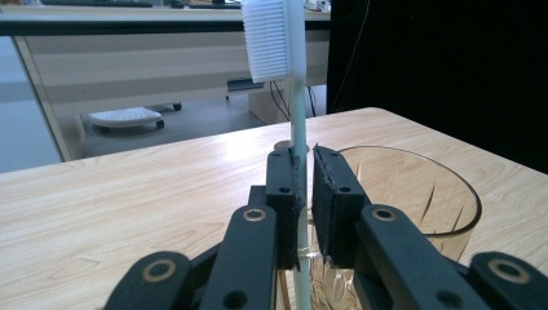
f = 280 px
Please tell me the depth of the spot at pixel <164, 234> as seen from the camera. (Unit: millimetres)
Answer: 241 mm
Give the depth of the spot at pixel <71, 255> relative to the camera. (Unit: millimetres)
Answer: 219 mm
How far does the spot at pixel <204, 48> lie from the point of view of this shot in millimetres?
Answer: 1376 mm
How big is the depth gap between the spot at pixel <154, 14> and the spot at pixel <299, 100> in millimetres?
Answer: 961 mm
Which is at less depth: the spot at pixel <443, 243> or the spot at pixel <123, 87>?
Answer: the spot at pixel <443, 243>
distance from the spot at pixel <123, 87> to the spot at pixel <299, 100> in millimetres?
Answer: 1430 mm
